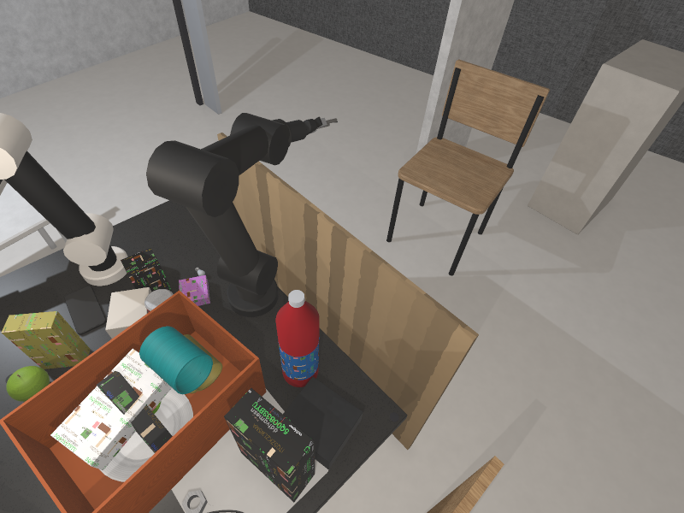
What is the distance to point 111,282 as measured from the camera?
3.661 feet

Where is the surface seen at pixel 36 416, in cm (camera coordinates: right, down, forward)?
(-58.4, 30.6, 76.7)

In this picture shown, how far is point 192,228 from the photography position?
4.196 ft

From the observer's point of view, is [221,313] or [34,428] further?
[221,313]

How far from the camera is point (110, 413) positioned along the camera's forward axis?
2.484 ft

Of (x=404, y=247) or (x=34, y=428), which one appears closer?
(x=34, y=428)

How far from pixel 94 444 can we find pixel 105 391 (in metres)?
0.09

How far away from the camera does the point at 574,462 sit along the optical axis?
150.9 cm

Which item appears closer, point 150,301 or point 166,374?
point 166,374

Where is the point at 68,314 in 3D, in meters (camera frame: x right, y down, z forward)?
(-0.716, 0.151, 1.053)

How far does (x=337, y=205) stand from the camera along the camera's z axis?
2.39 metres

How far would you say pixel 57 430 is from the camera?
73.3 centimetres

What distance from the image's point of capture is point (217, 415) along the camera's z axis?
79.8 centimetres

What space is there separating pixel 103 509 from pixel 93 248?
621mm

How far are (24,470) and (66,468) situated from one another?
3.26 inches

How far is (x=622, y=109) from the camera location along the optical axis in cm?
186.1

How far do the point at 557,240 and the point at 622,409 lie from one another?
0.96 m

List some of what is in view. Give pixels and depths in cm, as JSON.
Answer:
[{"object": "mug", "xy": [173, 356], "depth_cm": 74.1}, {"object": "box", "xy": [145, 271], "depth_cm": 101.9}]
